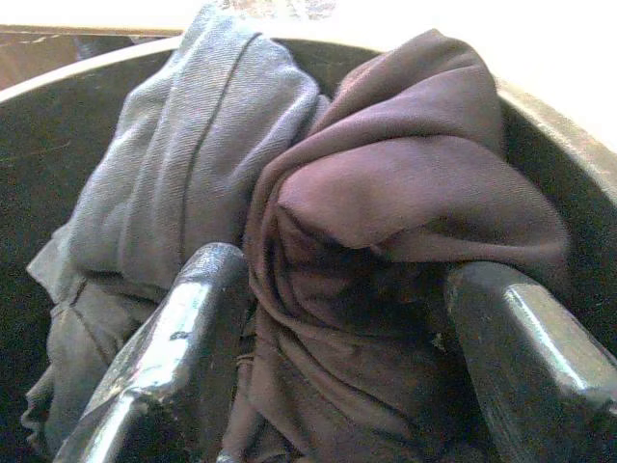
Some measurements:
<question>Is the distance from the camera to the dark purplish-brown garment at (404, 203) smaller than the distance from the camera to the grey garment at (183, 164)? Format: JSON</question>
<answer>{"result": true}</answer>
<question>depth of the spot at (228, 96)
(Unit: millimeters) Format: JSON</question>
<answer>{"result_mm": 124}</answer>
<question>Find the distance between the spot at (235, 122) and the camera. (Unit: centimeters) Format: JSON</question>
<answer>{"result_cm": 12.2}</answer>
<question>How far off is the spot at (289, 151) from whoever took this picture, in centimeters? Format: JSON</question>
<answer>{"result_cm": 10.4}</answer>
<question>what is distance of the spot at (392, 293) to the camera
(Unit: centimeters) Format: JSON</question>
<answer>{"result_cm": 11.0}</answer>
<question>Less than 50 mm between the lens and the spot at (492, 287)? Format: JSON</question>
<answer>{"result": false}</answer>
